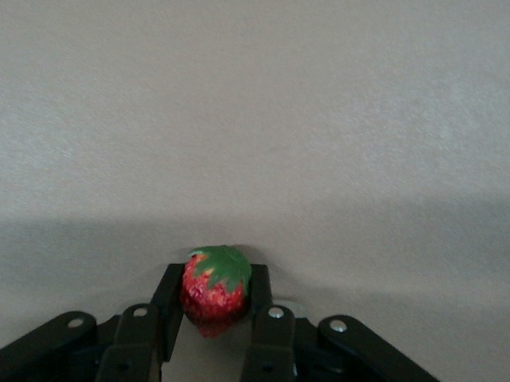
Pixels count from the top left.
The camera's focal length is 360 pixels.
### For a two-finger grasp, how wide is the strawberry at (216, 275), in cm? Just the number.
2.5

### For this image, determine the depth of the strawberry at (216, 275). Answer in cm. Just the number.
13.1

